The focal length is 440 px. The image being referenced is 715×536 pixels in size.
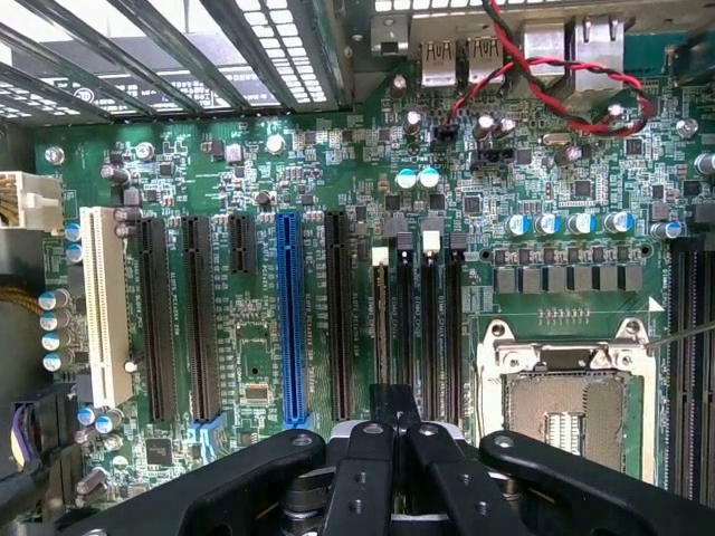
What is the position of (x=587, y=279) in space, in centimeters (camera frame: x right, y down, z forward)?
(9.5, 0.3, 18.0)

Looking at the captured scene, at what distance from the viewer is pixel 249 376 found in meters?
0.198

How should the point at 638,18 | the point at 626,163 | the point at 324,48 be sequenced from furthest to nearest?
1. the point at 626,163
2. the point at 638,18
3. the point at 324,48

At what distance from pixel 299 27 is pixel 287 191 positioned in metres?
0.084

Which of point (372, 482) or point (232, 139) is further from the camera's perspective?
point (232, 139)

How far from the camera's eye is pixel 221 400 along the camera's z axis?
7.87 inches

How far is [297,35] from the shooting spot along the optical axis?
0.118m

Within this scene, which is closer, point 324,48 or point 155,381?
point 324,48

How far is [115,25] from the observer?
0.368ft

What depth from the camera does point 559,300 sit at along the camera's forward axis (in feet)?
0.613

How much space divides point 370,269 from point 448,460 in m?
0.105

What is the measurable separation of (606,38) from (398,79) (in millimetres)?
74

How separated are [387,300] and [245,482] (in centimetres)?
11.0

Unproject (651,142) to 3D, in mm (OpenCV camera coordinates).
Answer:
(123, -54, 181)

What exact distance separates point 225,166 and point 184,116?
0.028 meters

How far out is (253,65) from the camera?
0.447 feet

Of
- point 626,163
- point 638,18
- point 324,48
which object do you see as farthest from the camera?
point 626,163

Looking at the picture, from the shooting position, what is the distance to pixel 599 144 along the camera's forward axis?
0.181 m

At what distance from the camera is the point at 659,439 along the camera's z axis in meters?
0.189

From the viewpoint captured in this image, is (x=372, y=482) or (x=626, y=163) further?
(x=626, y=163)

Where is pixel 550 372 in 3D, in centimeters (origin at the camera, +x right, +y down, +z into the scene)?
(8.2, 4.2, 18.6)

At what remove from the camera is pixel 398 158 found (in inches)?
7.36

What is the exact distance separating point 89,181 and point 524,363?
0.206 m
